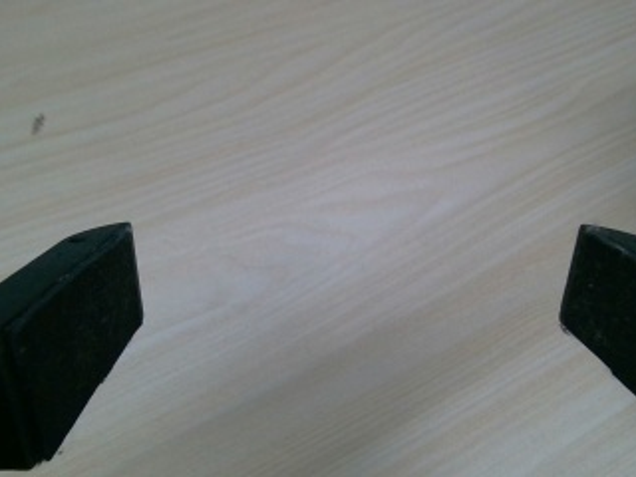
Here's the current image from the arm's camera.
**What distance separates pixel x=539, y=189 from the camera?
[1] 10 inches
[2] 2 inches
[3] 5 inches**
1

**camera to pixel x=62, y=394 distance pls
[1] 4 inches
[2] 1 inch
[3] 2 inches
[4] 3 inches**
4

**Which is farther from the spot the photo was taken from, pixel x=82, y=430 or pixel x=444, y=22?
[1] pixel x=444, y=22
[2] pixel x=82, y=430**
1

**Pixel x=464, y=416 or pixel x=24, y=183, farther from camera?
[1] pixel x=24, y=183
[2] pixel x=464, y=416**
1

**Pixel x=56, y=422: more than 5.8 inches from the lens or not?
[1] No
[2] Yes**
1

